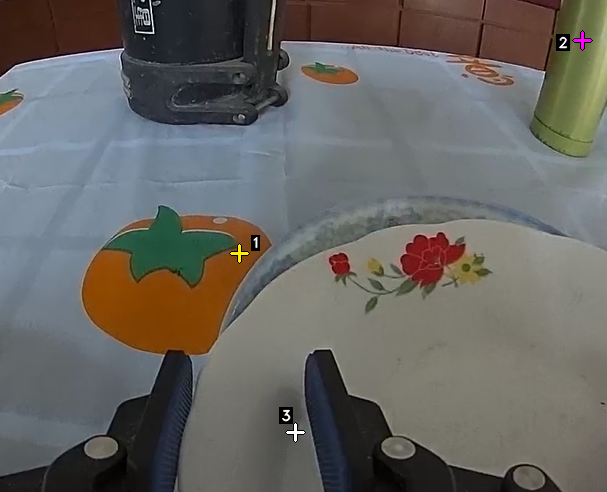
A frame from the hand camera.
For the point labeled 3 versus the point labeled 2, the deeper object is the point labeled 2.
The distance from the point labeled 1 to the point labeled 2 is 0.30 m.
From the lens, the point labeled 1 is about 0.21 m away.
